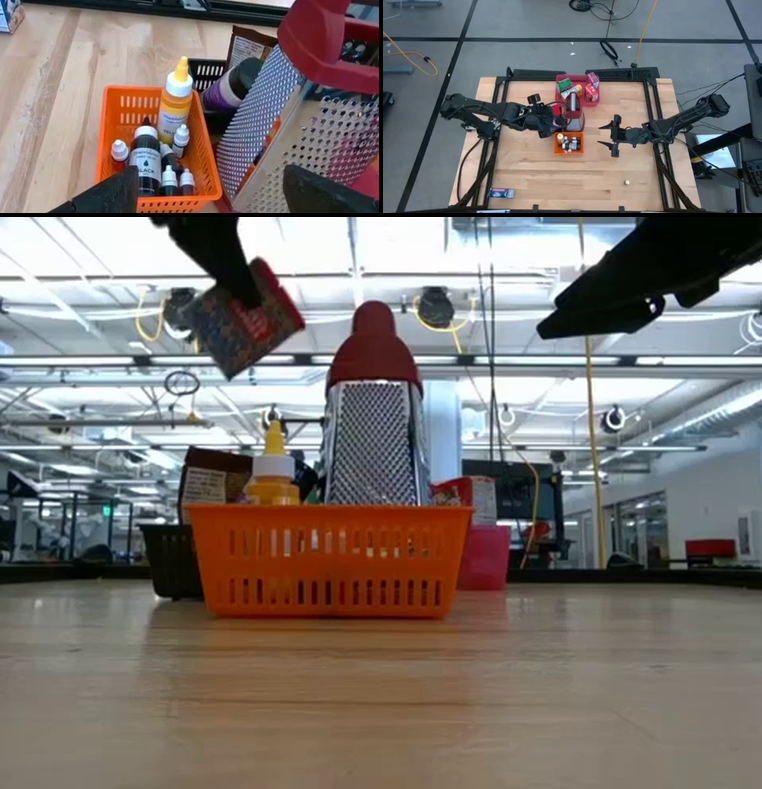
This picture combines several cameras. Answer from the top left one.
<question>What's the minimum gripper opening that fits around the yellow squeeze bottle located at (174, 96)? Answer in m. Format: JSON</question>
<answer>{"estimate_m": 0.033}</answer>
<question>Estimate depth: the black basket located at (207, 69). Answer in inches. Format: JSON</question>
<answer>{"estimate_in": 16.2}</answer>
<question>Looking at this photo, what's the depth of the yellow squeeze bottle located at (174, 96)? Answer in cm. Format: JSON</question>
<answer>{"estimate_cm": 29.7}</answer>
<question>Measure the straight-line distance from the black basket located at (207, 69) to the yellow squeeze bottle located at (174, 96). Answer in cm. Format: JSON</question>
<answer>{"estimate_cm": 13.4}</answer>
